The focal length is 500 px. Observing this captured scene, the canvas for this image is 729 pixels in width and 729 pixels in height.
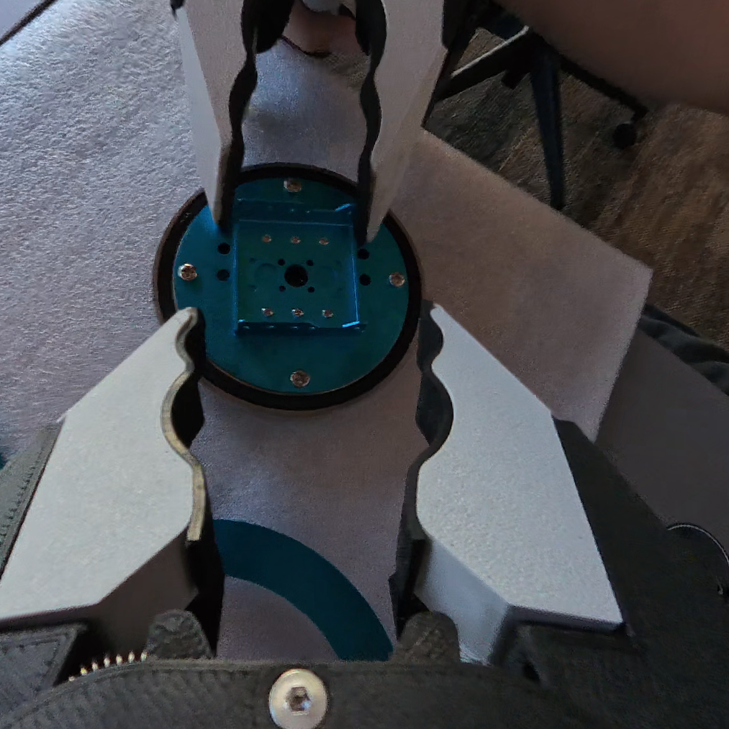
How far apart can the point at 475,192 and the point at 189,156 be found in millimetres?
122

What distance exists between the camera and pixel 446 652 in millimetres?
59

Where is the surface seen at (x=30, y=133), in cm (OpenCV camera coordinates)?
(-12.8, -8.8, 17.6)

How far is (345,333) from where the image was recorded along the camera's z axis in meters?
0.166

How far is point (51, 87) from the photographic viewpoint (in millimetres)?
183

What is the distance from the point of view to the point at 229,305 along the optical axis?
0.524 ft

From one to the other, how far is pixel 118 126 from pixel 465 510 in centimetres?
19.5

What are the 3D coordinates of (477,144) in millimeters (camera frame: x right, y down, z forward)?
(255, -515, 1188)

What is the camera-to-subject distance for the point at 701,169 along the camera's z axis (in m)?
1.349

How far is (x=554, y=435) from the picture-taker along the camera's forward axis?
0.092 m

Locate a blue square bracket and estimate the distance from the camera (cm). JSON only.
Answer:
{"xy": [274, 293], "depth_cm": 16.4}

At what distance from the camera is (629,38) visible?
26.1cm

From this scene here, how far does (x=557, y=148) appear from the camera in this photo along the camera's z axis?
1076mm

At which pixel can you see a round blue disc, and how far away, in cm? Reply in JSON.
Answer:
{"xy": [299, 351], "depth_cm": 16.2}
